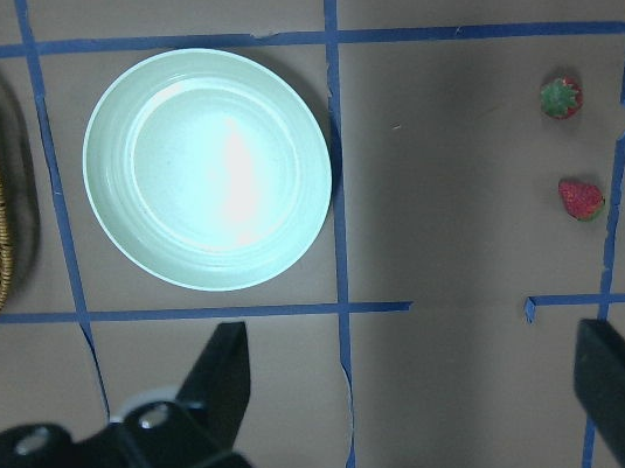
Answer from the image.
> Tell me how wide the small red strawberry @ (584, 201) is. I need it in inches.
1.3 inches
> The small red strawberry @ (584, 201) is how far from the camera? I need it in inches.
17.6 inches
